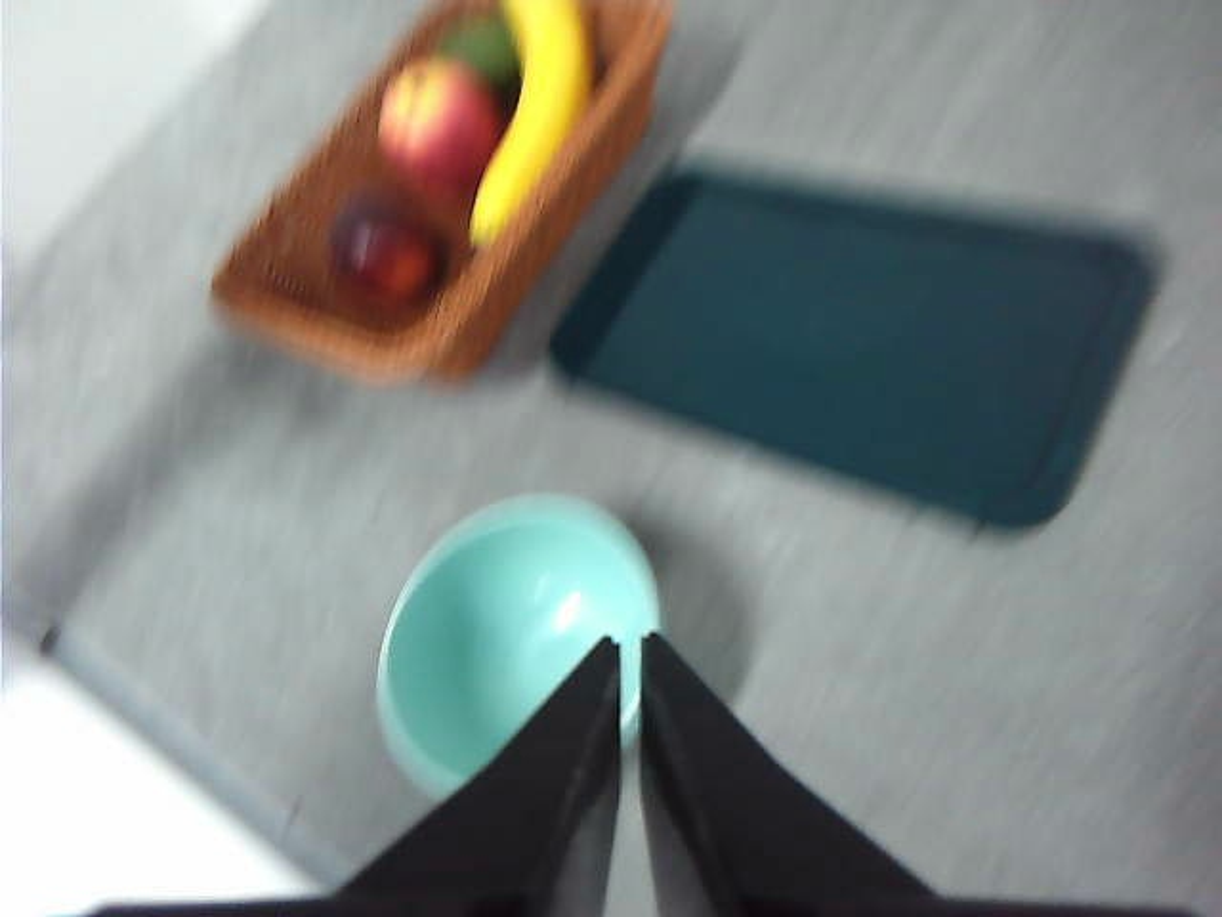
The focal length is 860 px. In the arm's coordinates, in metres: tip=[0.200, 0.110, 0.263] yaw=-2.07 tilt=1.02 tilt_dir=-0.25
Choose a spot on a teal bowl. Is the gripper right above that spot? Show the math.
Teal bowl: pixel (514, 633)
Going straight down, the gripper lands at: (868, 895)
Error right in the image ≈ -0.144 m
Error up in the image ≈ 0.114 m
Image right, in the arm's axes = (cos(yaw), sin(yaw)) = (cos(-2.07), sin(-2.07)) = (-0.479, -0.878)
Image up, in the arm's axes = (-sin(yaw), cos(yaw)) = (0.878, -0.479)
Move = error right × image right + error up × image up = -0.144 × (-0.479, -0.878) + 0.114 × (0.878, -0.479) = (0.169, 0.072) m
Target = tip + move = (0.200, 0.110) + (0.169, 0.072) = (0.369, 0.182) m
Length of the move = √(0.169² + 0.072²) = 0.184 m
Lined up (within 0.02 m)? 0.184 ≥ 0.02, so no
